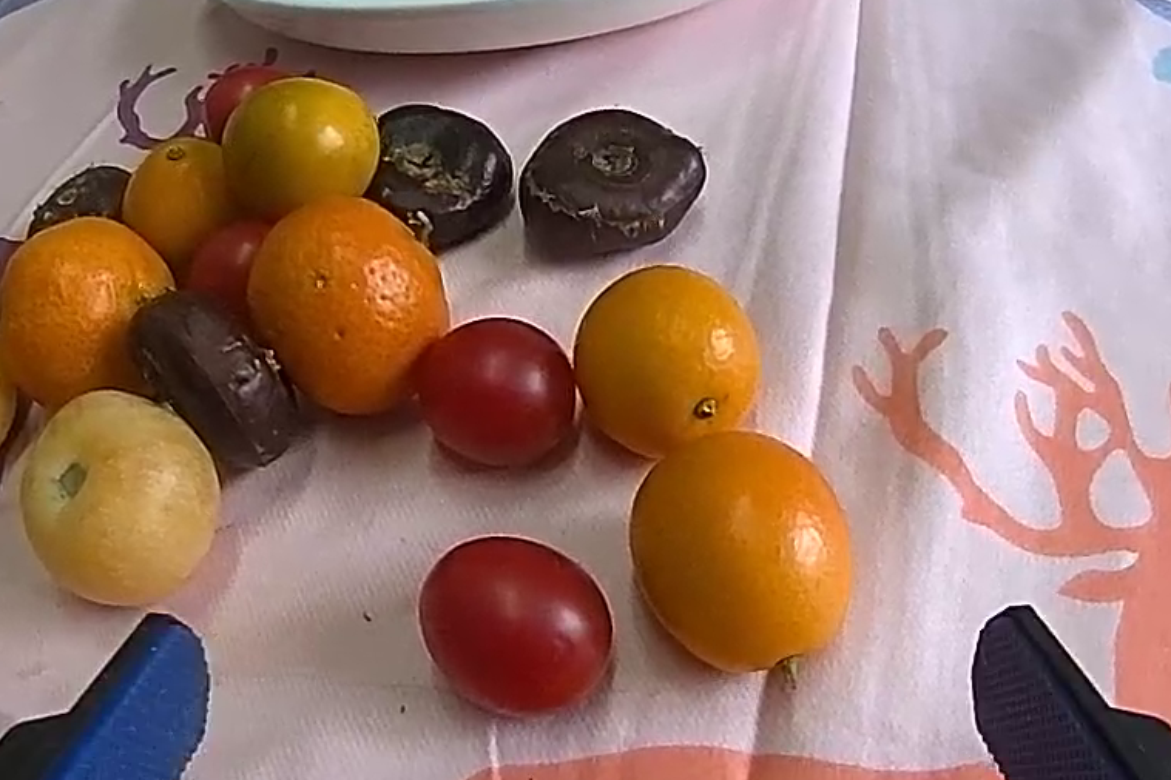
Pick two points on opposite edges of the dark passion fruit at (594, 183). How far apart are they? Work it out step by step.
True span ≈ 4.5 cm
Edges: (520, 195), (703, 166)
Span in the image = sqrt((703 - 520)^2 + (195 - 166)^2) = 185 px
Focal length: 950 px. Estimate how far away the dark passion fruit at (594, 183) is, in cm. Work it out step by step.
Depth = focal length * true span / span in the image = 950 * 4.5 / 185 = 23.1 cm
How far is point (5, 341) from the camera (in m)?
0.186
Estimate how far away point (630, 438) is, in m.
0.182
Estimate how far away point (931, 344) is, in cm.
20.3
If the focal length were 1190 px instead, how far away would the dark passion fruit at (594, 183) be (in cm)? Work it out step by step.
Depth = focal length * true span / span in the image = 1190 * 4.5 / 185 = 28.9 cm
